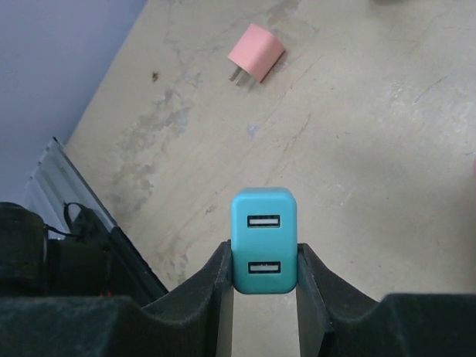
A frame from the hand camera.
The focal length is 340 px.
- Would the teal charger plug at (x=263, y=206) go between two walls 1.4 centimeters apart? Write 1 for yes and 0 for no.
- 0
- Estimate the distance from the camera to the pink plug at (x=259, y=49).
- About 31.4 centimeters.
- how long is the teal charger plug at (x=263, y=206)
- About 3.9 centimeters.
